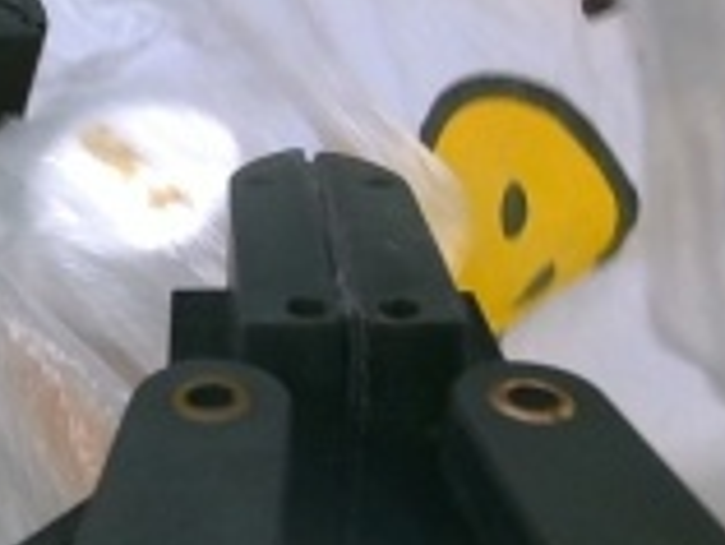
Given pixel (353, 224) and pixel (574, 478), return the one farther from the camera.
pixel (353, 224)

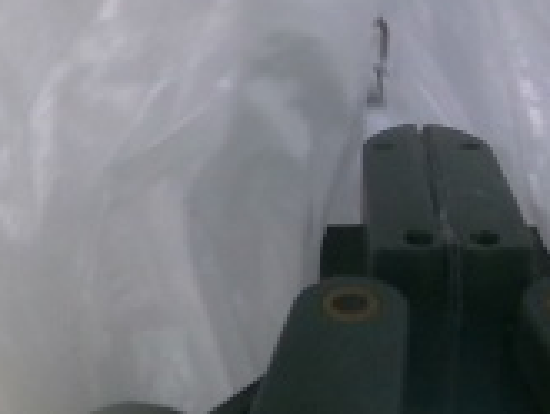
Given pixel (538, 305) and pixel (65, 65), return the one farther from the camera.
pixel (65, 65)

